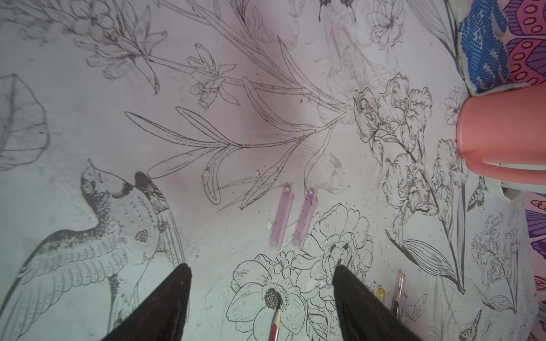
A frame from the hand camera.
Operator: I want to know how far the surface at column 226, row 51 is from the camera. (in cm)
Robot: 14.1 cm
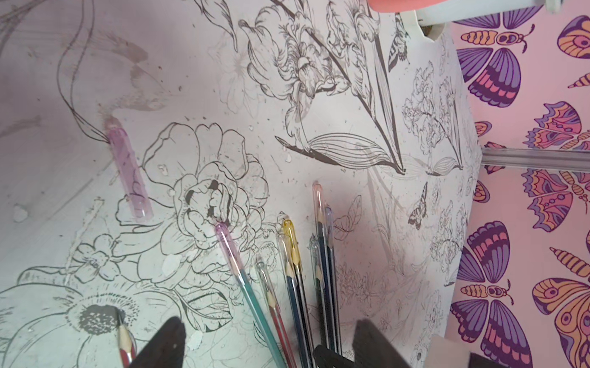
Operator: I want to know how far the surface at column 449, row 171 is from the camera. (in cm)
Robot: 60.9 cm
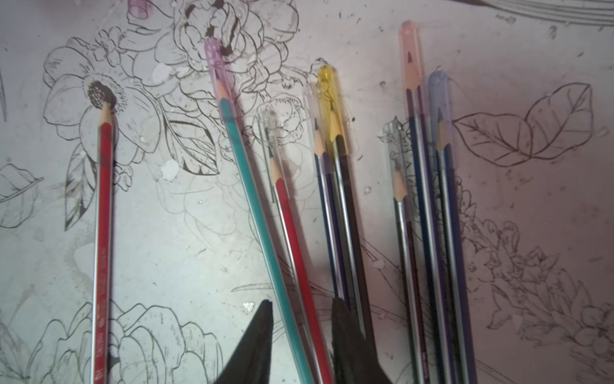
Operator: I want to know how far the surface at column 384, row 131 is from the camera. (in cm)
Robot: 11.8 cm
